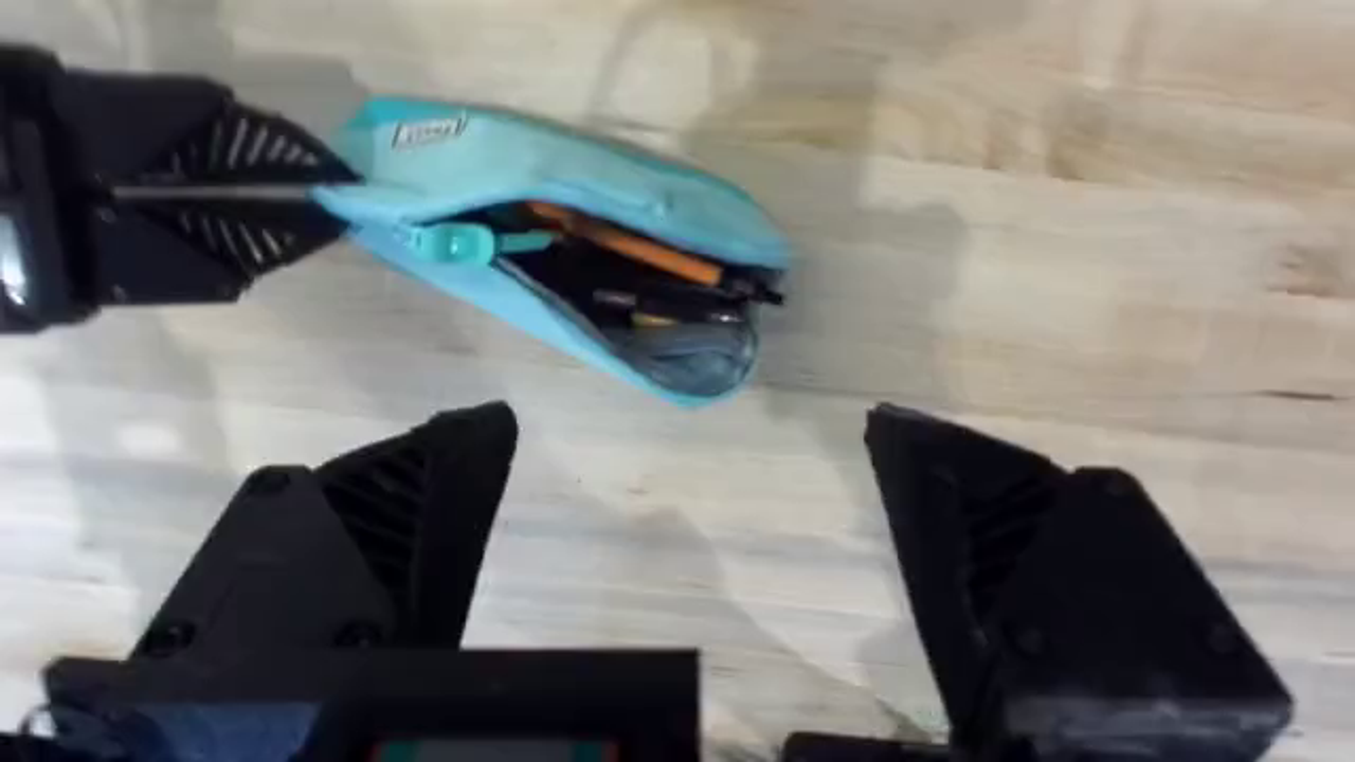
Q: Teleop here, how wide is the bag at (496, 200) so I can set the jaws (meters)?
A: 0.09 m.
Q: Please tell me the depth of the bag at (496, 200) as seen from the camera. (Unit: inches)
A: 12 in.
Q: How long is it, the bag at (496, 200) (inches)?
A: 9 in.
